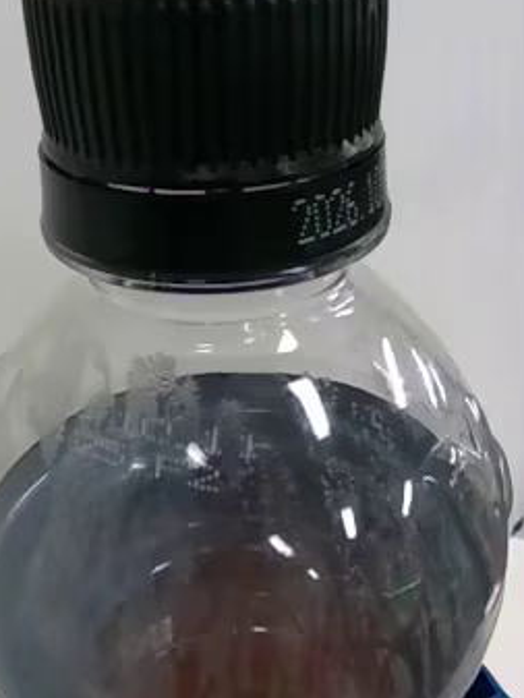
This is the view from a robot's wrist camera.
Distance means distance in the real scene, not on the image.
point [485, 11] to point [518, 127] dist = 9.8 centimetres
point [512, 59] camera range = 50.1 centimetres
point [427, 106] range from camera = 44.9 centimetres
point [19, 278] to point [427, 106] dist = 25.7 centimetres
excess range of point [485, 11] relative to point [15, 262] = 17.6 centimetres
